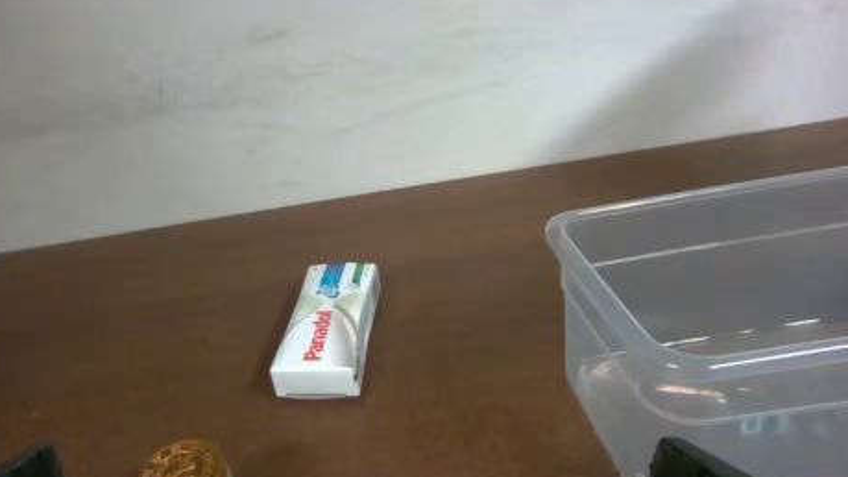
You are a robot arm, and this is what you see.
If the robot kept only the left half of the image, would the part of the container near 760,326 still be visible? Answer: No.
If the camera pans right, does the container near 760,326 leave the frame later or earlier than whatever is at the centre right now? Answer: Later.
